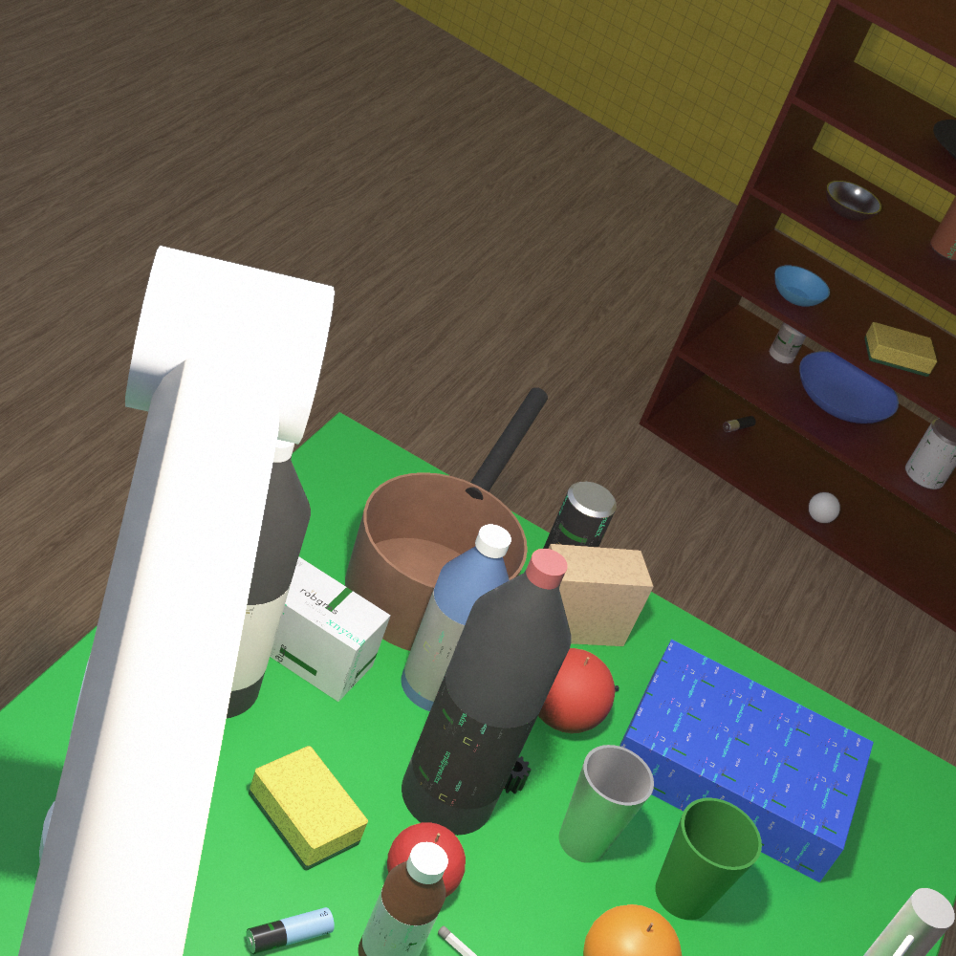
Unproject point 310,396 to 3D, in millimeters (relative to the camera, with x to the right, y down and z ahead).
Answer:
(-93, -45, 874)

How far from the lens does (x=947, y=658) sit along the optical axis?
2.769 meters

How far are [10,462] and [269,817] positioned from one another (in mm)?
1274

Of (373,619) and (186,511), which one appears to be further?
(373,619)

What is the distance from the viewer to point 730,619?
8.804ft

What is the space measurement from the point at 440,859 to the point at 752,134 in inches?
109.57

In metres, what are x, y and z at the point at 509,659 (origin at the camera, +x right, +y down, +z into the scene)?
(0.025, 0.147, 1.279)

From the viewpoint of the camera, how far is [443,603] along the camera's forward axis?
1451 mm

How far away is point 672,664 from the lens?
5.214ft

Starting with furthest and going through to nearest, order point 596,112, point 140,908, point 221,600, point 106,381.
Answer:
point 596,112
point 106,381
point 221,600
point 140,908

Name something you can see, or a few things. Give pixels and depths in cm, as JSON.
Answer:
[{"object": "bottle", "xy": [452, 612], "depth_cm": 144.6}, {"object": "battery", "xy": [290, 930], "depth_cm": 128.7}]

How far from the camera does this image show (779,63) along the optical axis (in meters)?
3.589

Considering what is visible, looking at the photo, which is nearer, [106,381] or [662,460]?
[106,381]

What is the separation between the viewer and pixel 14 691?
2162 mm

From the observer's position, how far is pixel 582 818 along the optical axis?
4.620 ft

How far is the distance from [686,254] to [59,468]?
5.321ft

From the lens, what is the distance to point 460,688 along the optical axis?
4.348 ft

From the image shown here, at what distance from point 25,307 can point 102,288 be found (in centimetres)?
15.8
